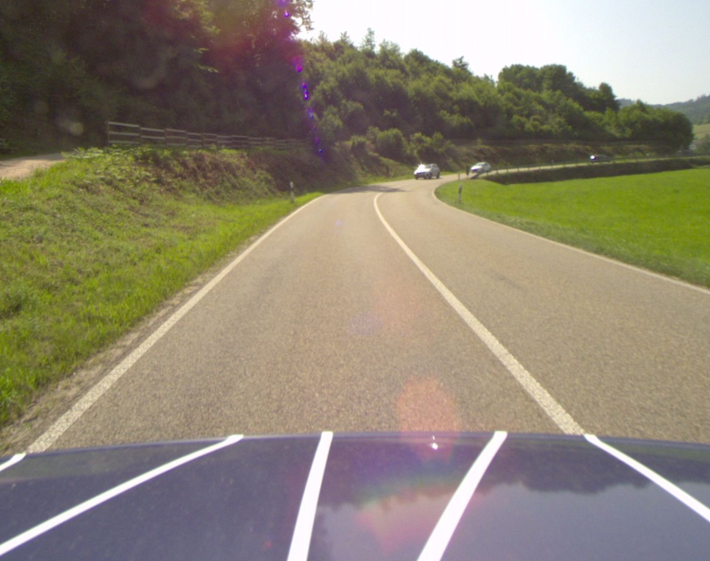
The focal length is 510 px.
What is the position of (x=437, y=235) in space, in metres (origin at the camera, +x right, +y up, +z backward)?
(1.95, 1.12, -12.56)

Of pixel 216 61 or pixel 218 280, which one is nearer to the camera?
pixel 218 280

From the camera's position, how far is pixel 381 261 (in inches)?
367

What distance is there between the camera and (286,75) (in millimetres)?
61633

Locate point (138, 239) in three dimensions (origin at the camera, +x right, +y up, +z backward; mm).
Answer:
(-4261, 803, -9832)

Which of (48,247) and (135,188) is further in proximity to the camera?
(135,188)

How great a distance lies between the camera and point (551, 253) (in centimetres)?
979

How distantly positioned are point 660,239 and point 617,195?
2775 cm

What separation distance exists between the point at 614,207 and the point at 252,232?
2526 centimetres

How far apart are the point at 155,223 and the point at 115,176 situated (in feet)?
10.5

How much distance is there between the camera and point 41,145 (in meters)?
17.9

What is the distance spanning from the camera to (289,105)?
202ft

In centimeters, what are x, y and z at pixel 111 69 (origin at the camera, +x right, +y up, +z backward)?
(-1459, 1236, -2791)

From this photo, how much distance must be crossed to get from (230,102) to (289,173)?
15.6 meters

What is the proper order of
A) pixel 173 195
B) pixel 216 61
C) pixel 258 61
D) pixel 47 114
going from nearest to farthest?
1. pixel 173 195
2. pixel 47 114
3. pixel 216 61
4. pixel 258 61

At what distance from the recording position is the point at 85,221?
31.1ft

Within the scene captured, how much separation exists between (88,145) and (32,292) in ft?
58.8

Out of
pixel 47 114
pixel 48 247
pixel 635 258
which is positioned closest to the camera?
pixel 48 247

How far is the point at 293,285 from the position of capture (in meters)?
7.78

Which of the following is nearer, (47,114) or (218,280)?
(218,280)

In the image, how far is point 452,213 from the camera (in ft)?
59.5

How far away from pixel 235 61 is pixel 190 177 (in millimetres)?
36257

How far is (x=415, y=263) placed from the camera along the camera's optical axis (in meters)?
9.01
